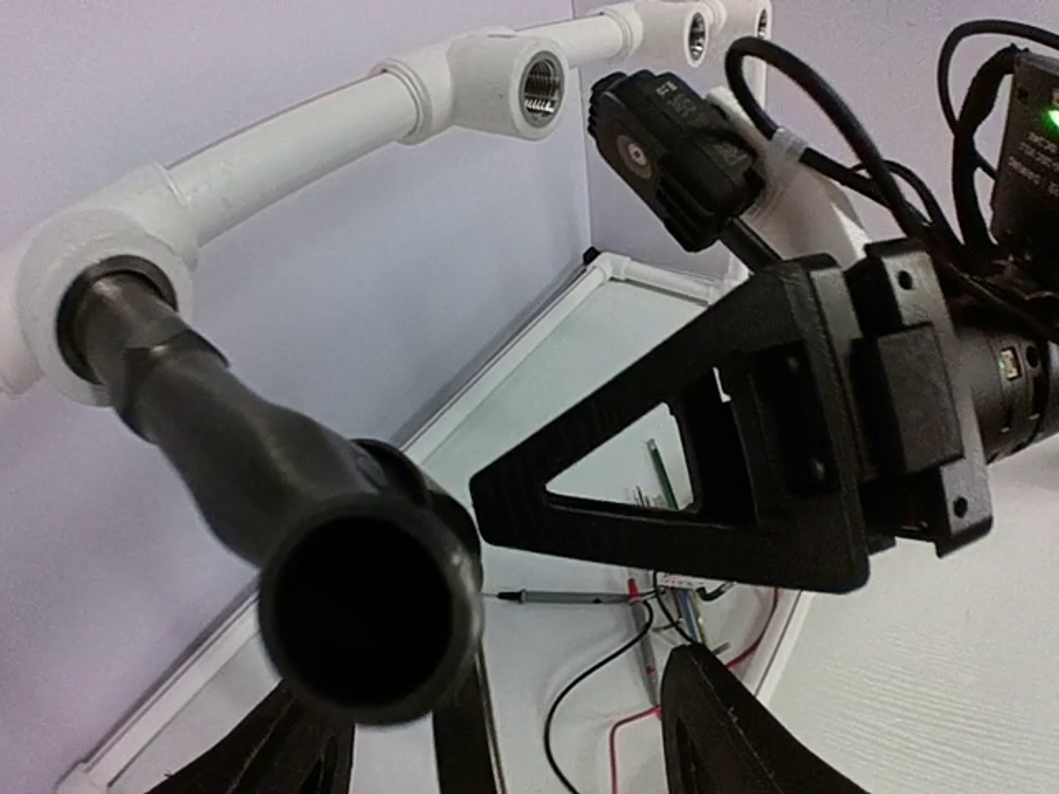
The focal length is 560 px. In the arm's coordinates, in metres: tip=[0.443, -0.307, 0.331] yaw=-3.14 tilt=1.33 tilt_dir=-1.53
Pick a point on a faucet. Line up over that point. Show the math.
Faucet: pixel (249, 449)
Going straight down, the gripper lands: below the image
Error right in the image ~ -0.023 m
Error up in the image ~ 0.003 m
Image right, in the arm's axes = (cos(yaw), sin(yaw)) = (cos(-3.14), sin(-3.14)) = (-1.000, -0.002)
Image up, in the arm's axes = (-sin(yaw), cos(yaw)) = (0.002, -1.000)
Move = error right * image right + error up * image up = -0.023 * (-1.000, -0.002) + 0.003 * (0.002, -1.000) = (0.023, -0.003) m
Goal = tip + move = (0.443, -0.307) + (0.023, -0.003) = (0.466, -0.310) m
Length of the move = sqrt(0.023**2 + (-0.003)**2) = 0.023 m
Lined up to begin with (within 0.02 m)? 0.023 >= 0.02, so no
